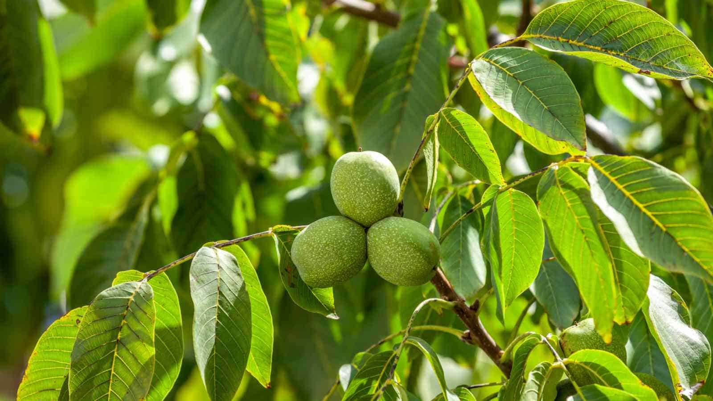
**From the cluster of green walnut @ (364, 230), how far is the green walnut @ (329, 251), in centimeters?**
approx. 3.5 cm

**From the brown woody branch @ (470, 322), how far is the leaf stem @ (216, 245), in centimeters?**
approx. 16.7 cm

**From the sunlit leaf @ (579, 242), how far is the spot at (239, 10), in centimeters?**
approx. 39.9 cm

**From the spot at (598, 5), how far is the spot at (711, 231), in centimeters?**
approx. 16.0 cm

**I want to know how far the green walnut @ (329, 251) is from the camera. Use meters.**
approx. 0.599 m

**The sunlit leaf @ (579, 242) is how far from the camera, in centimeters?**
approx. 56.0 cm

